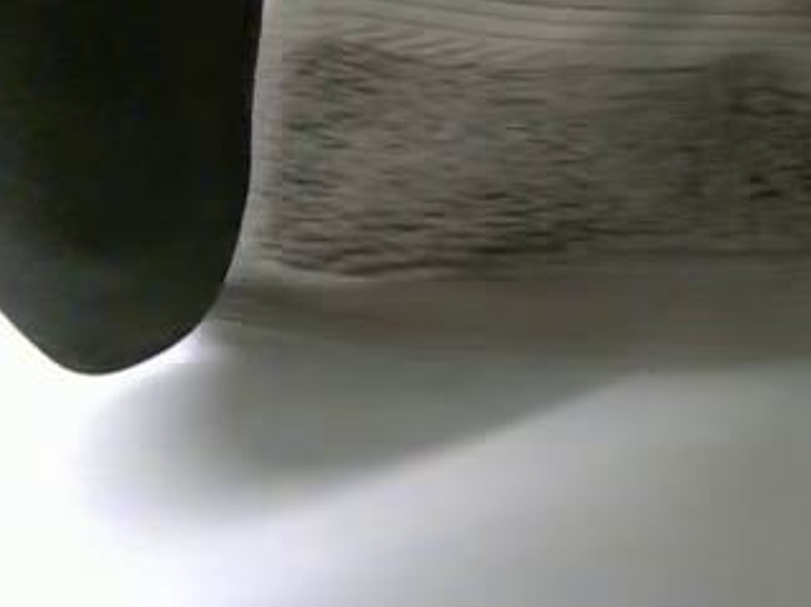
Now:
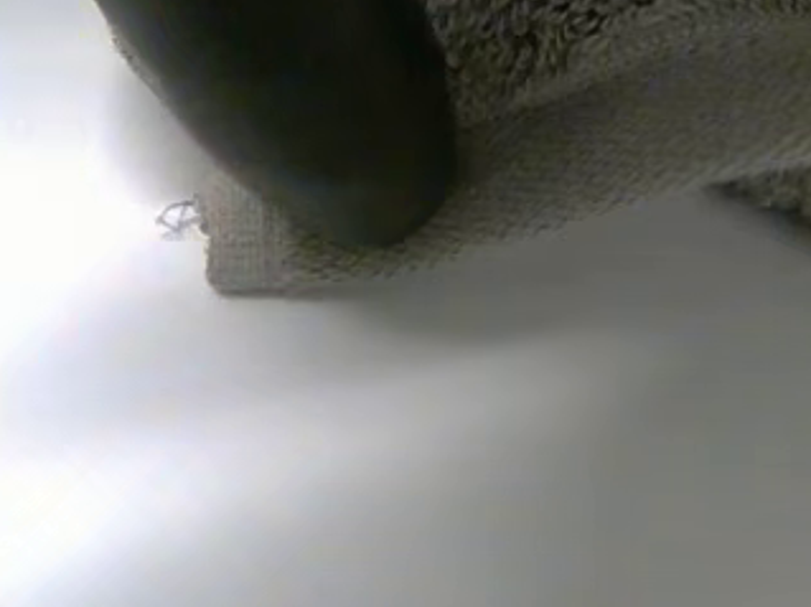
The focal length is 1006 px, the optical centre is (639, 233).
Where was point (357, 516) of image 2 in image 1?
[509, 467]
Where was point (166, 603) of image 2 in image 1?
[358, 545]
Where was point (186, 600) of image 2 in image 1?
[375, 543]
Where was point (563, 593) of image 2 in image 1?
[690, 524]
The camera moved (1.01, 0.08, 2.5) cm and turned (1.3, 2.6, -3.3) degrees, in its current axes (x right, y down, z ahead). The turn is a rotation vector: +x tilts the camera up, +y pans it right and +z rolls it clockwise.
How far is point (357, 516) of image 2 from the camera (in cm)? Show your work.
Match in image 1: (509, 467)
Lens distortion: small
With the camera's turn undone = (509, 467) rotated by (-1.3, -2.6, 3.3) degrees = (447, 484)
Parallax in x = 447 − 357 = 90 px
Pixels from centre = 447 − 639 = -192 px
Depth = (focal length × move right − pixels from centre × move ahead) / parallax = (1006 × 1.01 − (-192) × 2.5) / 90 = (1016.06 − (-480)) / 90 = 1496.06 / 90 = 16.6 cm
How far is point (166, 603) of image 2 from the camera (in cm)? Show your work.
Match in image 1: (358, 545)
Lens distortion: small
With the camera's turn undone = (358, 545) rotated by (-1.3, -2.6, 3.3) degrees = (287, 556)
Parallax in x = 287 − 166 = 121 px
Pixels from centre = 287 − 639 = -352 px
Depth = (focal length × move right − pixels from centre × move ahead) / parallax = (1006 × 1.01 − (-352) × 2.5) / 121 = (1016.06 − (-880)) / 121 = 1896.06 / 121 = 15.7 cm
